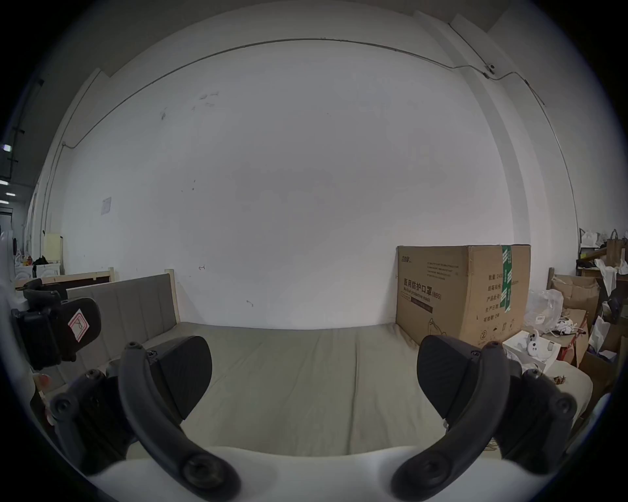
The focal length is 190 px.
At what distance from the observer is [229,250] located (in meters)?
1.07

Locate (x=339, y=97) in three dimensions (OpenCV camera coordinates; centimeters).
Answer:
(18.6, -113.9, 106.2)

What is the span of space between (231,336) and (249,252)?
20.13 inches

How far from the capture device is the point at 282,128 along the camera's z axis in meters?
1.07

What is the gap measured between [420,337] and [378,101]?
1.60 metres

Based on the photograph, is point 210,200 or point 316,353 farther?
point 210,200

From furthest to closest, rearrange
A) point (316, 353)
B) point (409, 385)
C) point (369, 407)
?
point (316, 353) → point (409, 385) → point (369, 407)

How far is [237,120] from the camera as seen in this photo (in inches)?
41.81

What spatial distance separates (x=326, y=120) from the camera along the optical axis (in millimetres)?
1067

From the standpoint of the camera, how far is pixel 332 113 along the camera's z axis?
1.07 m

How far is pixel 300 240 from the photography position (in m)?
1.08

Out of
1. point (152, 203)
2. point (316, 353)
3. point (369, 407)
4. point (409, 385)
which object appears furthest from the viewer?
point (152, 203)

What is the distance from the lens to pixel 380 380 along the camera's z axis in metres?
0.54

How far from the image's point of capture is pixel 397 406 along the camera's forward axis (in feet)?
1.30

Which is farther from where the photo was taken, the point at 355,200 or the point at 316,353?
the point at 355,200

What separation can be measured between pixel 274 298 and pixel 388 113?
1522mm

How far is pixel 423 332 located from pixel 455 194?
3.273ft

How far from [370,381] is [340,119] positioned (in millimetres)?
1474

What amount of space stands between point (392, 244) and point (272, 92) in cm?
142.8

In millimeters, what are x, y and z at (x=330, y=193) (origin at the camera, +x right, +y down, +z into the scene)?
(101, -349, 1077)

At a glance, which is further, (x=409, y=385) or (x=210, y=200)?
(x=210, y=200)

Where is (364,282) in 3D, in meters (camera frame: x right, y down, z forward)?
(0.305, 0.188, 1.084)

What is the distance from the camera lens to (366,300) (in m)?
1.08
